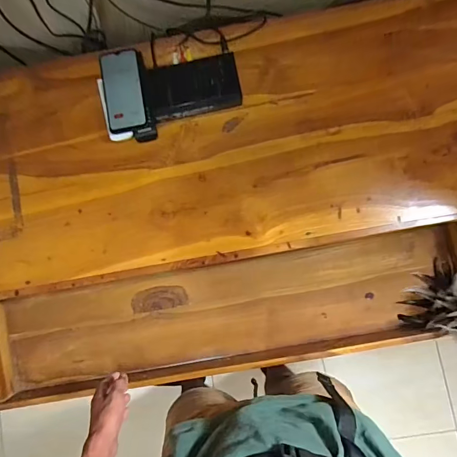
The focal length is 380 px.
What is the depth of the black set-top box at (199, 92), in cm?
72.1
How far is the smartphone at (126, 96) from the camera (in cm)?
71.9
